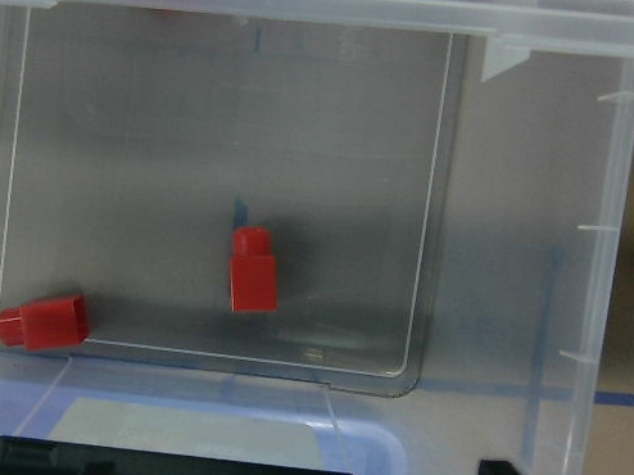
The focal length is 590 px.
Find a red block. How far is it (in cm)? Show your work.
Position in the image: (42, 324)
Edges: (38, 301), (45, 348)
Size in the image = √((45 − 38)² + (348 − 301)²) = 48 px
Real size ≈ 3.1 cm
Depth = focal length × real size / size in the image = 590 × 3.1 / 48 = 38.1 cm
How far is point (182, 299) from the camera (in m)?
0.415
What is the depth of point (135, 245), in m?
0.412
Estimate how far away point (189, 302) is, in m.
0.416
